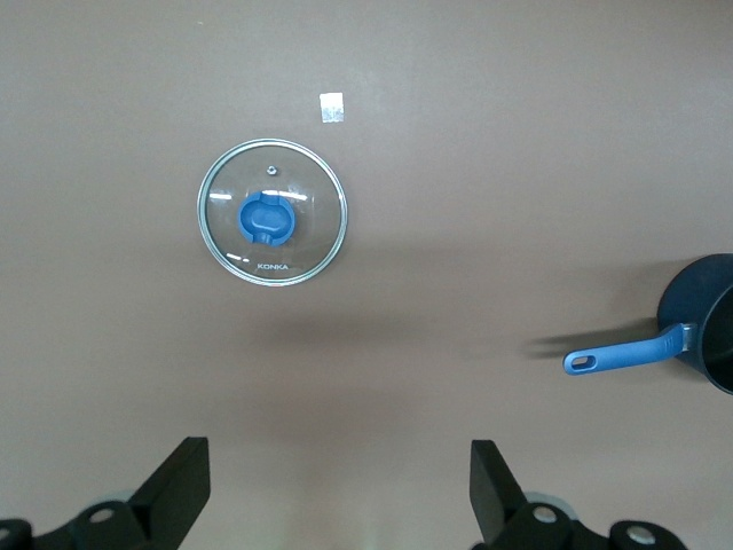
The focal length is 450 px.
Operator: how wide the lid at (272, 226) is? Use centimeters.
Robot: Just about 17.1 centimeters.
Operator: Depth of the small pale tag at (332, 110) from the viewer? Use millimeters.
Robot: 497 millimeters.
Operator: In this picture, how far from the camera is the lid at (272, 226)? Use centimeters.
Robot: Maybe 47.5 centimeters.
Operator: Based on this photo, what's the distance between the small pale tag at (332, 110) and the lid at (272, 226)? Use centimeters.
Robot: That's roughly 14.8 centimeters.
